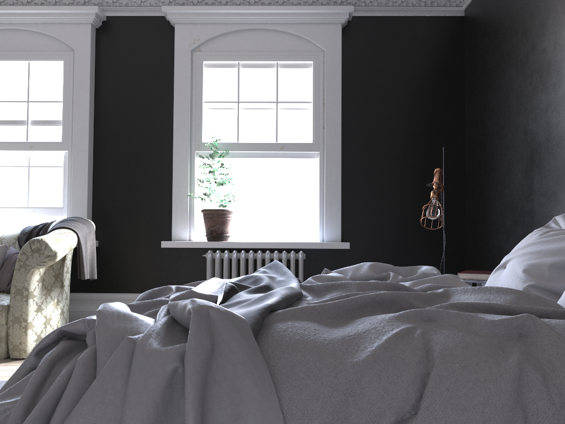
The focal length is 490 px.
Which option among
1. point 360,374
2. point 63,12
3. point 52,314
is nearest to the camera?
point 360,374

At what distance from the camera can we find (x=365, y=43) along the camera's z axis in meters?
5.51

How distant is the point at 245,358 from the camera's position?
1277 millimetres

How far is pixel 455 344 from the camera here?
4.64 feet

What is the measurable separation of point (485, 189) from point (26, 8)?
5.23 metres

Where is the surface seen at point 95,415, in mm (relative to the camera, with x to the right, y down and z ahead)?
(-451, 466, 1179)

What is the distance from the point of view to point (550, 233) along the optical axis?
256 centimetres

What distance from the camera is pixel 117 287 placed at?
5.45 m

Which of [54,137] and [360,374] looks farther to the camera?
[54,137]

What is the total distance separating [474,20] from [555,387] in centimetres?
486

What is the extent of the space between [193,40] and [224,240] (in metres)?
2.24

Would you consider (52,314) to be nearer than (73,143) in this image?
Yes

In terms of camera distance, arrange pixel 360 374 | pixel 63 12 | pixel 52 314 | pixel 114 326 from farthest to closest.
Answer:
pixel 63 12, pixel 52 314, pixel 114 326, pixel 360 374

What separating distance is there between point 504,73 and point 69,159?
4.53 meters

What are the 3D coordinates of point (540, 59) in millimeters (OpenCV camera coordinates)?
(2016, -1266, 3814)

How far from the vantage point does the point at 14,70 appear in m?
5.47

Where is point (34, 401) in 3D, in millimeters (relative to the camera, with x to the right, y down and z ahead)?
(-644, 467, 1270)

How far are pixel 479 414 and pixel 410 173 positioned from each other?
4.44 m

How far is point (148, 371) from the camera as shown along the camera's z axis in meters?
1.21

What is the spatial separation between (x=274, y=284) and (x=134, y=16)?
176 inches

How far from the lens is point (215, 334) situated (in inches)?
51.3

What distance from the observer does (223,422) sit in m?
1.19

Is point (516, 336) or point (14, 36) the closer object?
point (516, 336)
